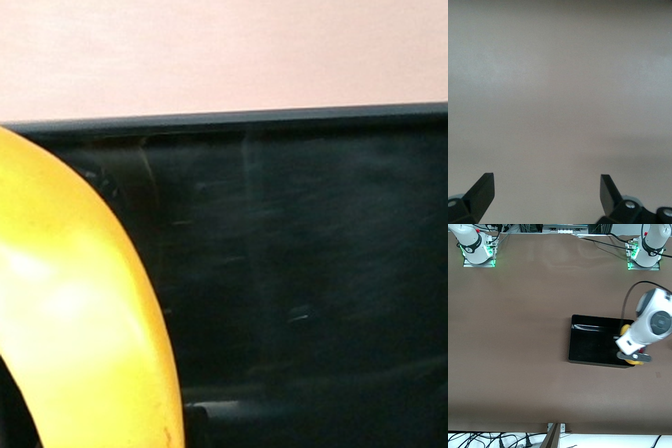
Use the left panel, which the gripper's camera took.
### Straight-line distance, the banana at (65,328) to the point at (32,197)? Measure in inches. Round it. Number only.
1

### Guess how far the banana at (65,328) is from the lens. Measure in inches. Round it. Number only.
4

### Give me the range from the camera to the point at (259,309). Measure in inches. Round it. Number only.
13

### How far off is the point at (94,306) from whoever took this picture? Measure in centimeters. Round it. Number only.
10

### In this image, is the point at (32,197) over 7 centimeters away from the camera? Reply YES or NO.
YES.

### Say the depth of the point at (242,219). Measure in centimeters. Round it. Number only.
31

